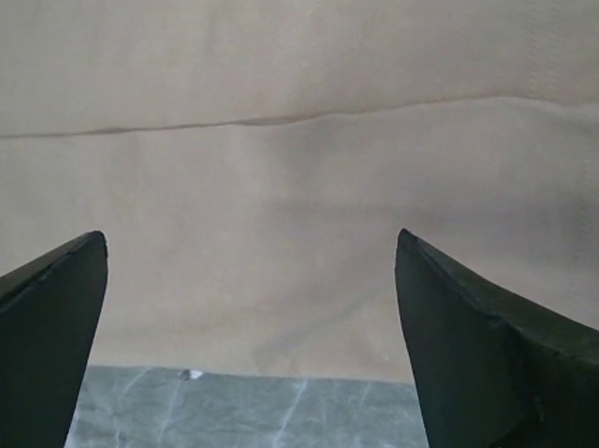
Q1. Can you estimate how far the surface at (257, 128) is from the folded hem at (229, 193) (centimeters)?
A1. The distance is about 2.9 centimetres.

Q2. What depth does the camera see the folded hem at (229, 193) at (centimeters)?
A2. 22.0 centimetres, roughly.

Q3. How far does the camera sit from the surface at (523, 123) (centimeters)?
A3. Roughly 18.6 centimetres.

